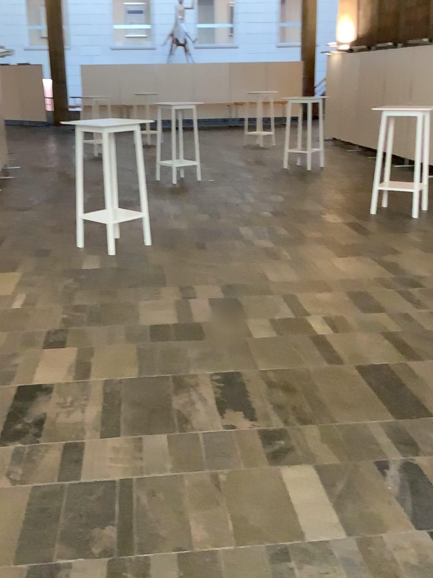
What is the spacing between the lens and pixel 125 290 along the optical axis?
16.2 ft

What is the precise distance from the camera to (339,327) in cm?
424

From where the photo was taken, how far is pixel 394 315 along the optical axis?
14.6 feet

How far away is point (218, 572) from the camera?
2224 mm

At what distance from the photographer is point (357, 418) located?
3.17 meters

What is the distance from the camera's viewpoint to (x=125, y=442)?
2968 mm

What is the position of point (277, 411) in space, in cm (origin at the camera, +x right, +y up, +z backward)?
(29, -59, -323)

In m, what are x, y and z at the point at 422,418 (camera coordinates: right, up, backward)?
(0.97, -0.60, -3.17)

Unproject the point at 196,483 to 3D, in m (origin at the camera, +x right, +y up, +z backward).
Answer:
(-0.08, -0.77, -2.68)

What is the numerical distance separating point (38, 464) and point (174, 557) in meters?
0.81

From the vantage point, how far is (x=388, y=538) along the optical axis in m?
2.38

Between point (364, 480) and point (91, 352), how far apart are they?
72.0 inches

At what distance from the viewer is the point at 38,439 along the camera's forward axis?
9.78 feet

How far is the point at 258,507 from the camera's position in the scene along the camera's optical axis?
2541 mm
